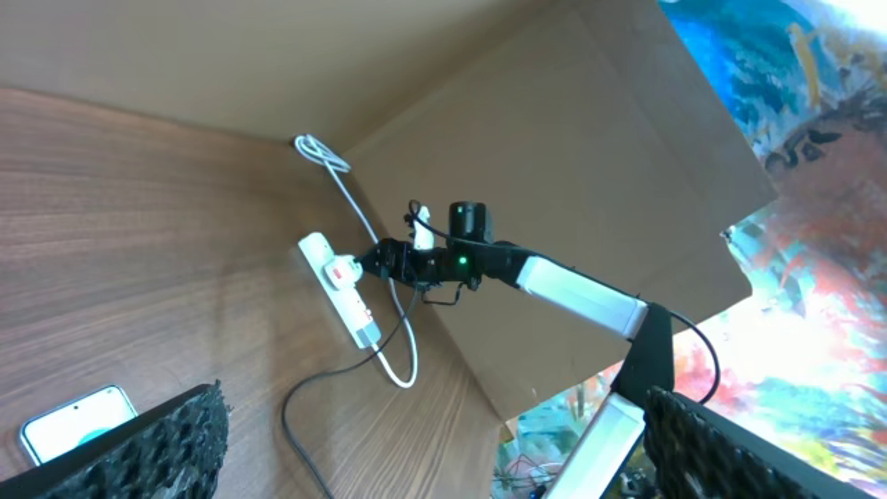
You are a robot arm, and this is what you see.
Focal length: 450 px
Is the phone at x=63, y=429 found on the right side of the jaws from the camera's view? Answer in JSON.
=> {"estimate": false}
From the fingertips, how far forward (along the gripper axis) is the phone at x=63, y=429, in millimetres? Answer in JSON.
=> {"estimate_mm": 150}
